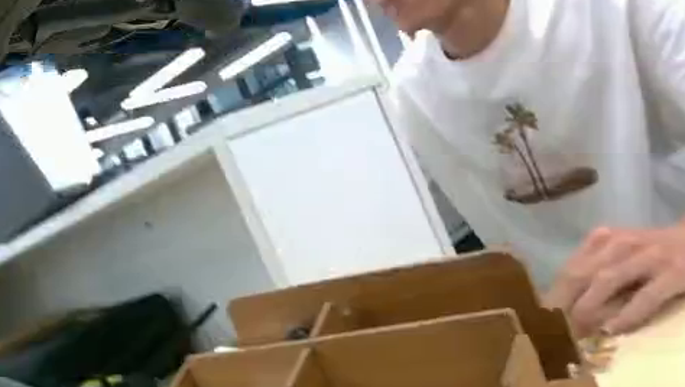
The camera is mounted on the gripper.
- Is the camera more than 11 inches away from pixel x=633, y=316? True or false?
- True
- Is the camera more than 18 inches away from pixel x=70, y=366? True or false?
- True
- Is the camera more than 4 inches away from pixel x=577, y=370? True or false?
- True
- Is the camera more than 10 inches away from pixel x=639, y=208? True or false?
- True
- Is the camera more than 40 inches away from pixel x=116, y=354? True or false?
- False
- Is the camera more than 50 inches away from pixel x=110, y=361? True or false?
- False
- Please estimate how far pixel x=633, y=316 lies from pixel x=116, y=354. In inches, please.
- That's roughly 21.4 inches.
